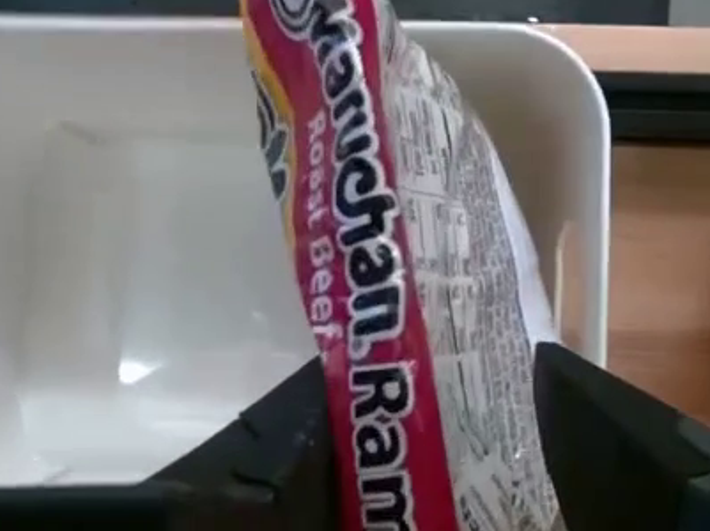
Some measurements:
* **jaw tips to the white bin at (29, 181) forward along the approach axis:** 104 mm
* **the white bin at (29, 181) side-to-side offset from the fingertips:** 140 mm to the left
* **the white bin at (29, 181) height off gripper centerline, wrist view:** 14 mm up
